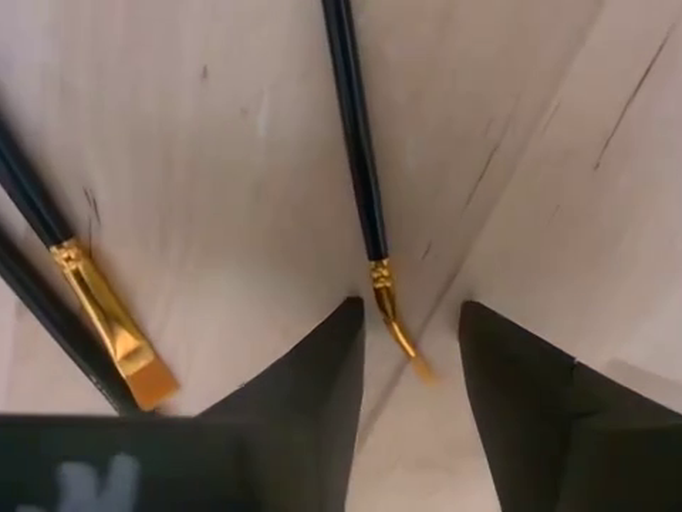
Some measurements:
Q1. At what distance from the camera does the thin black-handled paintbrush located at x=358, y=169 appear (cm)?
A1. By my estimate, the thin black-handled paintbrush located at x=358, y=169 is 8.6 centimetres from the camera.

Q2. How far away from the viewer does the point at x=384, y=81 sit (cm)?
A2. The depth of the point at x=384, y=81 is 8.0 centimetres.

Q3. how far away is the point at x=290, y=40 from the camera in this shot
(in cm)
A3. The z-distance from the camera to the point at x=290, y=40 is 7.8 centimetres.

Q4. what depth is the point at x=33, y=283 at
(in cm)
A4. The distance from the camera to the point at x=33, y=283 is 10.2 centimetres.

